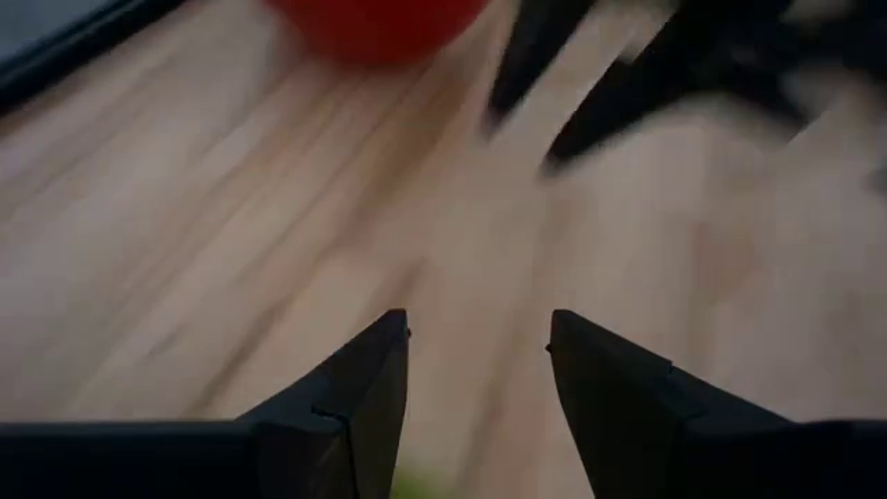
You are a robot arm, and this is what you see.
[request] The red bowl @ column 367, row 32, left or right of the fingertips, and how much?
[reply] Best guess: 69 mm to the left.
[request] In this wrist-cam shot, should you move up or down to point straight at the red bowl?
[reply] Direction: up.
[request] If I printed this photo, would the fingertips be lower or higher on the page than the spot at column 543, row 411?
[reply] The fingertips are higher in the photo.
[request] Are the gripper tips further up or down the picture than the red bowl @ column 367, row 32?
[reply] In the picture, the gripper tips appear further down.
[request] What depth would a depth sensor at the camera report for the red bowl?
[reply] 330 mm or so.
